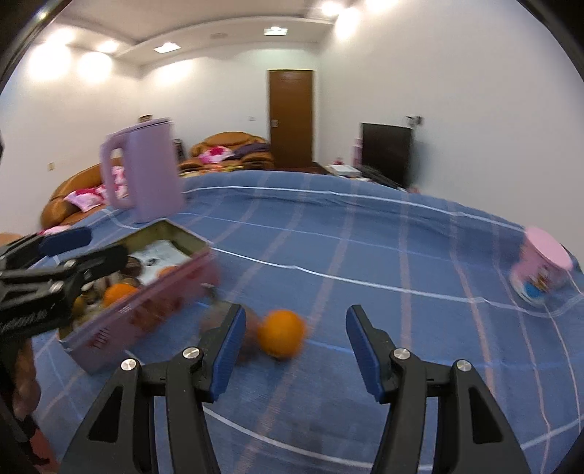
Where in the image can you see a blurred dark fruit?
[248,339]

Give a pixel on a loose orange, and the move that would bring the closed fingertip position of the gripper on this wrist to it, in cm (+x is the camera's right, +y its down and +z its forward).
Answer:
(281, 334), offset (-1.1, 2.6, 2.9)

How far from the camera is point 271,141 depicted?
396.4 cm

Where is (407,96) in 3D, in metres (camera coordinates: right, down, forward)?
(0.881, -1.204, 1.271)

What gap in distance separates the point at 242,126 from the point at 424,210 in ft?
13.994

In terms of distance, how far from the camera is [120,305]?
0.488 feet

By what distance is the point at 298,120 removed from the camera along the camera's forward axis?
3837 mm

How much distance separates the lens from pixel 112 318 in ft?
0.467

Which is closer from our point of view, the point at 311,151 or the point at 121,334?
the point at 121,334

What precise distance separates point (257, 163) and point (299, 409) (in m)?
3.372

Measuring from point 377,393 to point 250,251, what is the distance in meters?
0.263

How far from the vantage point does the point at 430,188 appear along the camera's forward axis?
4.251 ft

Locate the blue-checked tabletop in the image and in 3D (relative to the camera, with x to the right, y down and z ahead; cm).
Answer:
(402, 277), at (13.1, 3.2, 25.0)

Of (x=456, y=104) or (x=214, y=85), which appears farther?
(x=214, y=85)

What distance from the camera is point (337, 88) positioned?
260.6 cm

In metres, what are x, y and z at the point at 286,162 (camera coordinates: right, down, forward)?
(-0.158, -1.774, 4.233)

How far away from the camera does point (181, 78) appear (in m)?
2.918

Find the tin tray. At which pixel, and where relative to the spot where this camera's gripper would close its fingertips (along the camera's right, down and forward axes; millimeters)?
(146, 306), offset (-139, 16, 42)

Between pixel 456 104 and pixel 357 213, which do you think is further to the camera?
pixel 456 104

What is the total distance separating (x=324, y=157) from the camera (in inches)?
148.77

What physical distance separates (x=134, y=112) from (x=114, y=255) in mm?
4770
